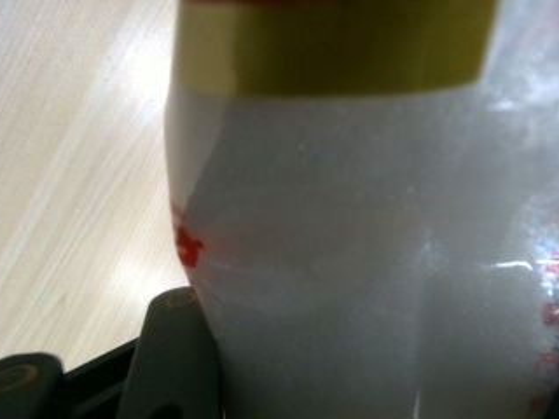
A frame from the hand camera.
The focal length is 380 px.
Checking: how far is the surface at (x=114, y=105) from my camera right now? about 0.231 metres
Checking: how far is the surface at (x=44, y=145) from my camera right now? about 0.204 metres
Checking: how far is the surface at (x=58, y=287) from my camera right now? about 0.283 metres
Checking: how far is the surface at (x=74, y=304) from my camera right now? about 0.313 metres
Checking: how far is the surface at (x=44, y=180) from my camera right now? about 0.217 metres
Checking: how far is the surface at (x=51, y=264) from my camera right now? about 0.261 metres
